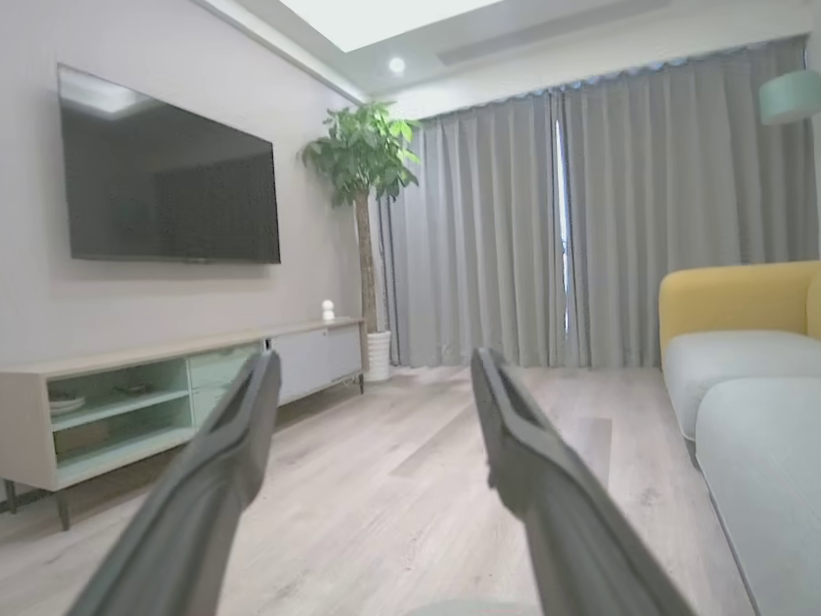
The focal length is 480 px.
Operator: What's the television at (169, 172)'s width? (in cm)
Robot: Approximately 70.7 cm
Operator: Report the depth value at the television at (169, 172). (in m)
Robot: Approximately 2.150 m
